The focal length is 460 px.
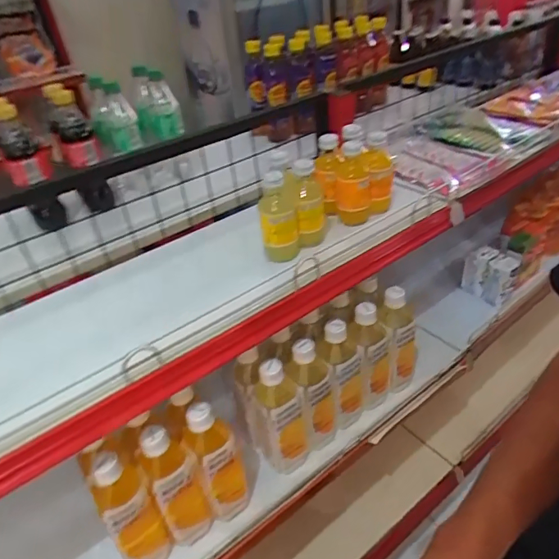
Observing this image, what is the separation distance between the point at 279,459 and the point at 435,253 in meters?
0.616

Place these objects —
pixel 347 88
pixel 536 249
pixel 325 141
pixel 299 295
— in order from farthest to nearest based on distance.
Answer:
pixel 536 249 > pixel 347 88 > pixel 325 141 > pixel 299 295

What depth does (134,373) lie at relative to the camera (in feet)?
1.652

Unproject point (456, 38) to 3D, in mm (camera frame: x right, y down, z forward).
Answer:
(471, -640, 1228)

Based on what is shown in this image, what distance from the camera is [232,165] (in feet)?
2.609

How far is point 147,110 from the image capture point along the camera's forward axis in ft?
2.901

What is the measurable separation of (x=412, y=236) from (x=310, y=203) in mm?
180

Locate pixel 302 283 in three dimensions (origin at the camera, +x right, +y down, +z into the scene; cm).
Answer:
(3.1, 0.5, 61.8)

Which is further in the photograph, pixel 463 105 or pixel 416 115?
pixel 463 105

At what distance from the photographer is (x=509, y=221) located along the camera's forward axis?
104.5 centimetres

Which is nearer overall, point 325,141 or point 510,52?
point 325,141

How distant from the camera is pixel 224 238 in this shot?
0.765 metres

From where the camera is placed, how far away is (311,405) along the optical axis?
0.685m

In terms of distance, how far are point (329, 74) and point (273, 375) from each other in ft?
2.394

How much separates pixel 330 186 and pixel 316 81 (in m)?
0.436

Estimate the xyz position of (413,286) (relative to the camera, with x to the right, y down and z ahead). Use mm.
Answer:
(319, 17, 1102)

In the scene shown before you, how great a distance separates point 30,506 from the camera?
0.647 meters

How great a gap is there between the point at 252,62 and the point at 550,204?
757mm

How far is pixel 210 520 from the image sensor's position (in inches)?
25.80

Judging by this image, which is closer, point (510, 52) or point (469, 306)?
point (469, 306)

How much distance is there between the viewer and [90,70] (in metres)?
2.061

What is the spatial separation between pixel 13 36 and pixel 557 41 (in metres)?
1.865

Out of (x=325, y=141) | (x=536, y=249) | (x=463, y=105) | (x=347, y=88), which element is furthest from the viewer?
(x=463, y=105)
